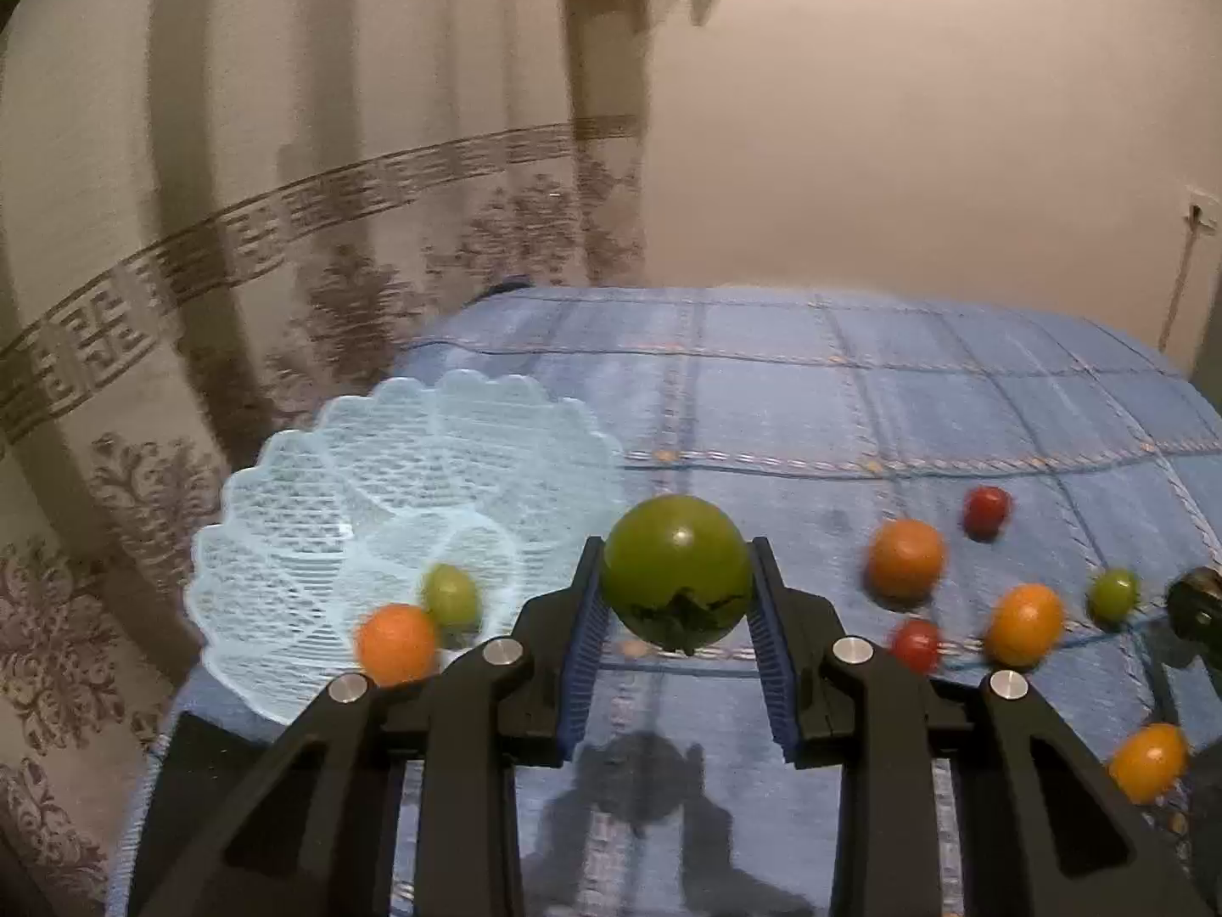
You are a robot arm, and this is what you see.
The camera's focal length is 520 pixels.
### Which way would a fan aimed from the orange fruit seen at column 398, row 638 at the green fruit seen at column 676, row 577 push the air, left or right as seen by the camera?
right

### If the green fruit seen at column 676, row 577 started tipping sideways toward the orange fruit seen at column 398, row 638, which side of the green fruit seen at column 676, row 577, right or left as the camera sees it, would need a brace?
left

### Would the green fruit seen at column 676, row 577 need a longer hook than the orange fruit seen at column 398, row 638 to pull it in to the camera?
no

